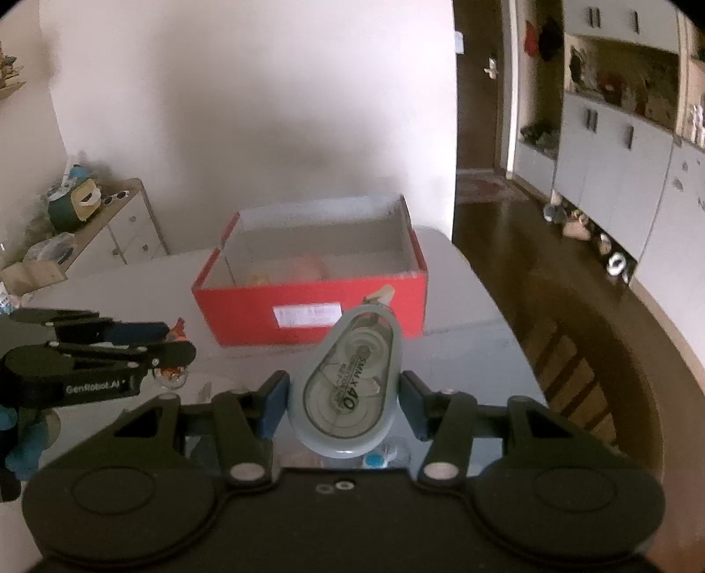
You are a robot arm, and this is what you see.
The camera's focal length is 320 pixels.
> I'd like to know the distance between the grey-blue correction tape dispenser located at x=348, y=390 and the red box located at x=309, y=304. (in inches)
9.8in
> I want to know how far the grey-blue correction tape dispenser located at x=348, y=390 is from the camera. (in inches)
5.1in
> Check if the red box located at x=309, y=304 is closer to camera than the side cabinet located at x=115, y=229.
Yes
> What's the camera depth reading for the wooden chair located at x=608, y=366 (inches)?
13.3in
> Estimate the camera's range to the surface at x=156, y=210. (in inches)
46.9in
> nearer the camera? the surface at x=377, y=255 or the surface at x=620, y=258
The surface at x=377, y=255
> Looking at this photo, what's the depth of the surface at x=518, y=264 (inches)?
67.4in
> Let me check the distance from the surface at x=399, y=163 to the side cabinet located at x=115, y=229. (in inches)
42.6in
